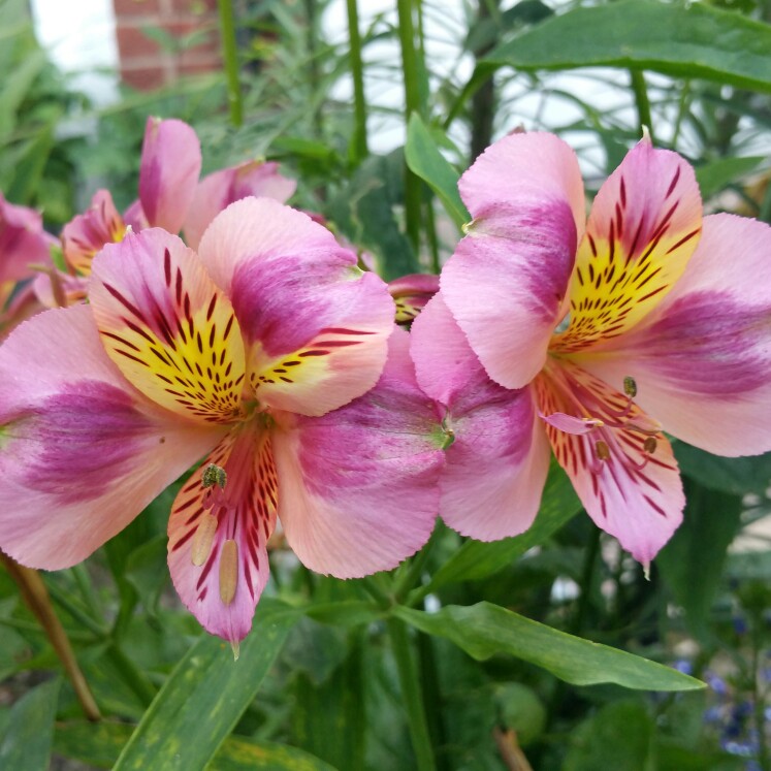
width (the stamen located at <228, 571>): 0.3 centimeters.
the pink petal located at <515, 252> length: 4.8 centimeters.
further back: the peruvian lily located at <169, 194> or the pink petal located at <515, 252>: The peruvian lily.
